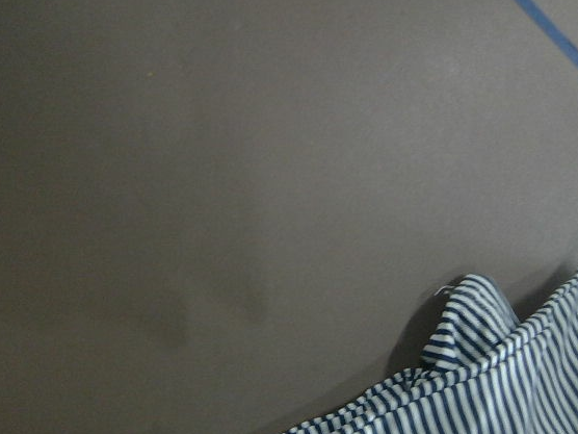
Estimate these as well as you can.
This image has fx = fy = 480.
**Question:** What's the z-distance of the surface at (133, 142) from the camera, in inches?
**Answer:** Approx. 8.1 in.

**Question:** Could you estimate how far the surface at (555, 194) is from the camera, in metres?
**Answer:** Approx. 0.288 m.

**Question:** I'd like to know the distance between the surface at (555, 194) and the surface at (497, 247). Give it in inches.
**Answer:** Approx. 2.2 in.

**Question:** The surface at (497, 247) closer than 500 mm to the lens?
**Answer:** Yep.

